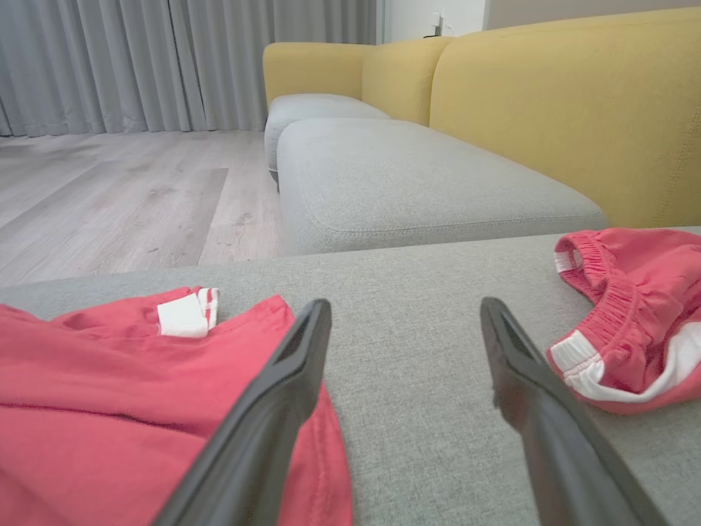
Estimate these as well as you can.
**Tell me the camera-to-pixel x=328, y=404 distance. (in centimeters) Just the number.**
18.9

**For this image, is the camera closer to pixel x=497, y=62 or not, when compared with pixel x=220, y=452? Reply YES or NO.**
NO.

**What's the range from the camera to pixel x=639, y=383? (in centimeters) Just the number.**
16.0

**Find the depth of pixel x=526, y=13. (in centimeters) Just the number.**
134.7

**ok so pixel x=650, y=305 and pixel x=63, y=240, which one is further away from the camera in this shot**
pixel x=63, y=240

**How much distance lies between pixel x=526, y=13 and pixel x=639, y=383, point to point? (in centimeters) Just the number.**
162.9

